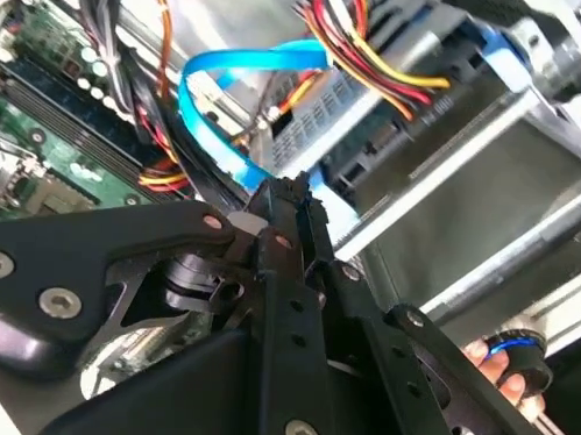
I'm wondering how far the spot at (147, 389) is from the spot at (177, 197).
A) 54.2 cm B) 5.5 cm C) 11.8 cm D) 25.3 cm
D
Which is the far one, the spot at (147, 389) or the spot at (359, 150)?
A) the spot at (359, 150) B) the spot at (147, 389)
A
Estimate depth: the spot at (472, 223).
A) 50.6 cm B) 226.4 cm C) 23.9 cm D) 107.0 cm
C
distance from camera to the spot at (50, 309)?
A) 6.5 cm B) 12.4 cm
A
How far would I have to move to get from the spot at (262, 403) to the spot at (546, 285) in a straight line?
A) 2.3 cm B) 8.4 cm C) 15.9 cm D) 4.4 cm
C
